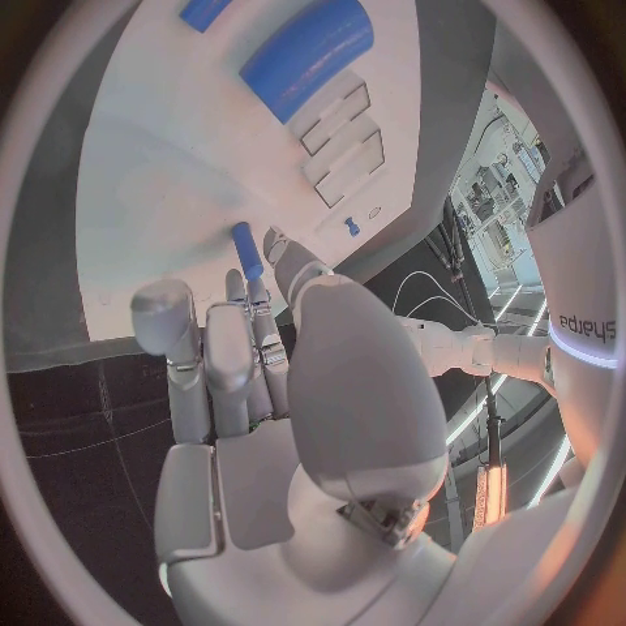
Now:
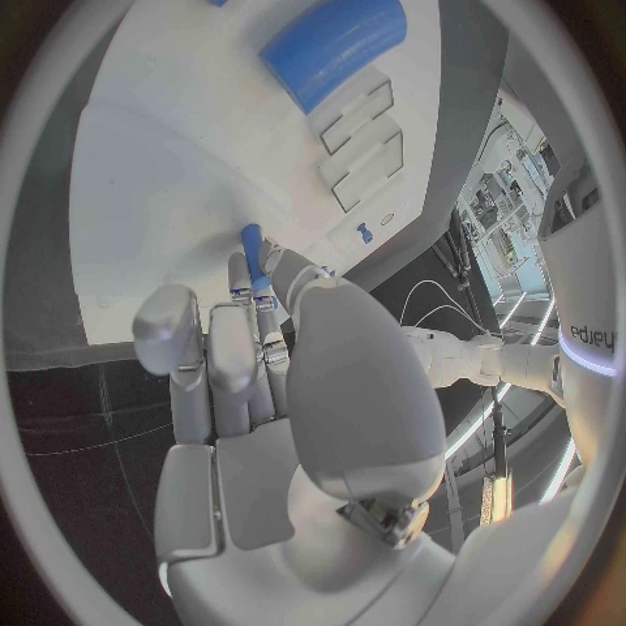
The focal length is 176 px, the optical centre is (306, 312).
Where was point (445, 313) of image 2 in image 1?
[437, 304]
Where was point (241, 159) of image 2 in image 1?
[229, 165]
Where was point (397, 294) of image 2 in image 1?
[388, 285]
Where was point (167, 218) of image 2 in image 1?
[164, 220]
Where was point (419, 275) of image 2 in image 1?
[411, 267]
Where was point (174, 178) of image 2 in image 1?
[169, 184]
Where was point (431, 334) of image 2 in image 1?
[421, 324]
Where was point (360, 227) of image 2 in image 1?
[347, 221]
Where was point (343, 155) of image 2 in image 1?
[324, 156]
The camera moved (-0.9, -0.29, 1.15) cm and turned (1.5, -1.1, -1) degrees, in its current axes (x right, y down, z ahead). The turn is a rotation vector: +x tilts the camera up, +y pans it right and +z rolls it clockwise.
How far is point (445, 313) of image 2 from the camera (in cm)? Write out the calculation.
In image 1: (437, 304)
Lens distortion: too large to triangulate
Estimated depth ≈ 59.6 cm
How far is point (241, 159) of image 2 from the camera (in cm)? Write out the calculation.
In image 1: (229, 165)
Lens distortion: too large to triangulate
Estimated depth ≈ 8.8 cm
